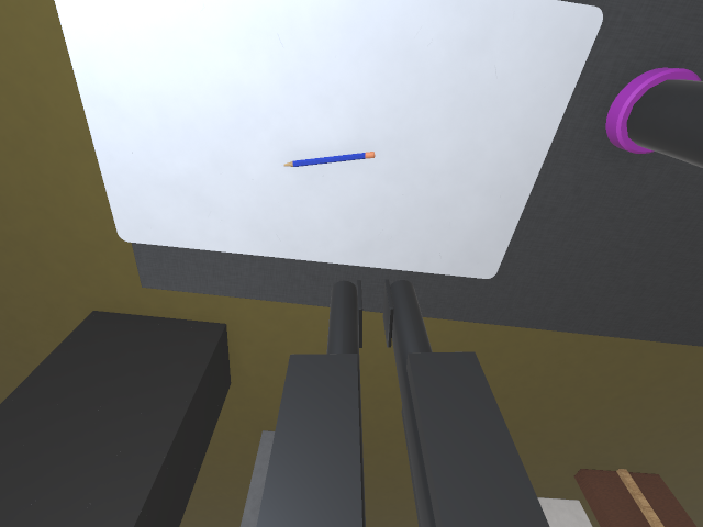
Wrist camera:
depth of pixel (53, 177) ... 112.5 centimeters
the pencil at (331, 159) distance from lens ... 42.3 centimeters
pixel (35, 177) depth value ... 112.5 centimeters
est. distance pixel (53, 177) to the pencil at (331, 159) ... 120.4 centimeters
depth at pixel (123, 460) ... 95.9 centimeters
